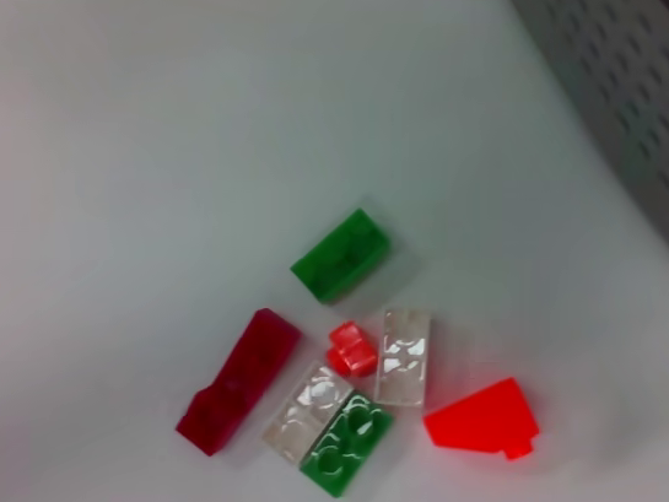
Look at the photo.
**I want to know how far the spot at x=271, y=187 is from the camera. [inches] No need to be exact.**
The camera is 11 in from the spot at x=271, y=187.

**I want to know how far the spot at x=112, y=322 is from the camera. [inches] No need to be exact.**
The camera is 10 in from the spot at x=112, y=322.

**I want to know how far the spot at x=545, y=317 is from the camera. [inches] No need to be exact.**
The camera is 10 in from the spot at x=545, y=317.

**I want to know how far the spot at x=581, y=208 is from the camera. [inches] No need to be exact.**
The camera is 10 in from the spot at x=581, y=208.

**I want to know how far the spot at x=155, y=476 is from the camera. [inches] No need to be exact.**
The camera is 10 in from the spot at x=155, y=476.

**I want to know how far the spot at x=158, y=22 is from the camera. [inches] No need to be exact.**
The camera is 11 in from the spot at x=158, y=22.

